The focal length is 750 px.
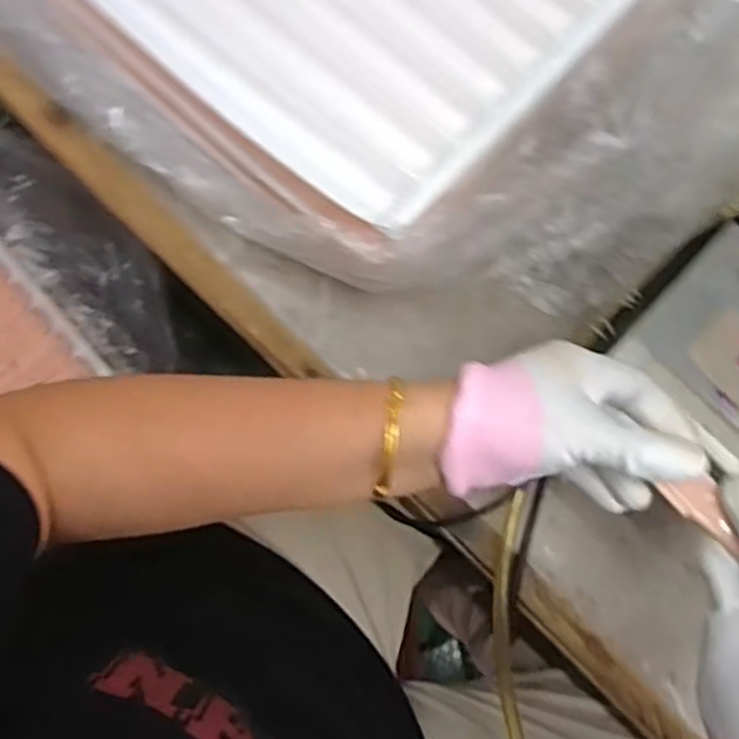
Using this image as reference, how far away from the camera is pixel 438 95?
1.282 feet

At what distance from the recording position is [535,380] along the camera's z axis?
360 millimetres

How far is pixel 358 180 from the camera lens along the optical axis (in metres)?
0.38

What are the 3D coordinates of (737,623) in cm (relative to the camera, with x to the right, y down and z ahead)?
(16.1, 10.7, 34.6)

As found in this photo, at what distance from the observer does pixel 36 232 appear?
688 millimetres

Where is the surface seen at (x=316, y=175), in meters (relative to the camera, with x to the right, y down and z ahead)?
(-0.027, -0.103, 0.378)

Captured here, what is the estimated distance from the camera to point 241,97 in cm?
38.1

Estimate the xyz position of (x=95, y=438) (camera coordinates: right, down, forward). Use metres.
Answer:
(-0.123, 0.028, 0.342)

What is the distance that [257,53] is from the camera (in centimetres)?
38.4

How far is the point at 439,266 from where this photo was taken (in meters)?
0.43

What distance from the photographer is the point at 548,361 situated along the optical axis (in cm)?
37.2

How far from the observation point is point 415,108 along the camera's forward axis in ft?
1.27
